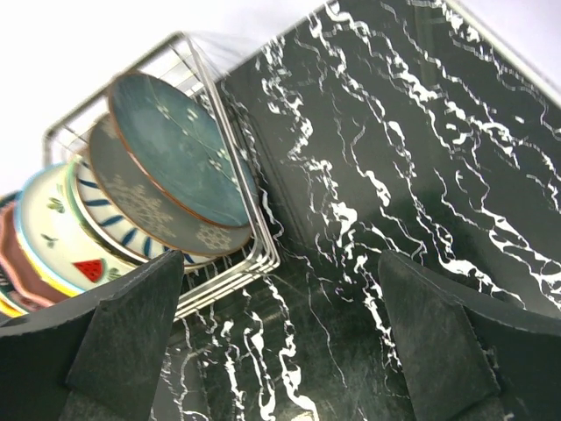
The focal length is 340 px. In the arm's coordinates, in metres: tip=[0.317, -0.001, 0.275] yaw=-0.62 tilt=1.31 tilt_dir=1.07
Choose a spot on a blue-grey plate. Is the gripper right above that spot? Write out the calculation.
Blue-grey plate: at (180, 149)
Where the gripper would land: (386, 322)
Offset right in the picture: about -0.182 m
Offset up in the picture: about 0.183 m
Picture right, in the arm's axes = (cos(yaw), sin(yaw)) = (cos(-0.62), sin(-0.62)) = (0.814, -0.581)
Picture up, in the arm's axes = (-sin(yaw), cos(yaw)) = (0.581, 0.814)
Move = offset right * picture right + offset up * picture up = -0.182 * (0.814, -0.581) + 0.183 * (0.581, 0.814) = (-0.042, 0.255) m
New position = tip + move = (0.317, -0.001) + (-0.042, 0.255) = (0.275, 0.254) m
Distance to move = sqrt((-0.042)^2 + 0.255^2) = 0.258 m
Lined up (within 0.02 m)? 0.258 >= 0.02, so no
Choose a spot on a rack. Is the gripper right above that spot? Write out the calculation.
Rack: at (261, 235)
Where the gripper would land: (386, 322)
Offset right in the picture: about -0.105 m
Offset up in the picture: about 0.086 m
Picture right, in the arm's axes = (cos(yaw), sin(yaw)) = (cos(-0.62), sin(-0.62)) = (0.814, -0.581)
Picture up, in the arm's axes = (-sin(yaw), cos(yaw)) = (0.581, 0.814)
Move = offset right * picture right + offset up * picture up = -0.105 * (0.814, -0.581) + 0.086 * (0.581, 0.814) = (-0.036, 0.131) m
New position = tip + move = (0.317, -0.001) + (-0.036, 0.131) = (0.281, 0.130) m
Distance to move = sqrt((-0.036)^2 + 0.131^2) = 0.136 m
Lined up (within 0.02 m)? 0.136 >= 0.02, so no
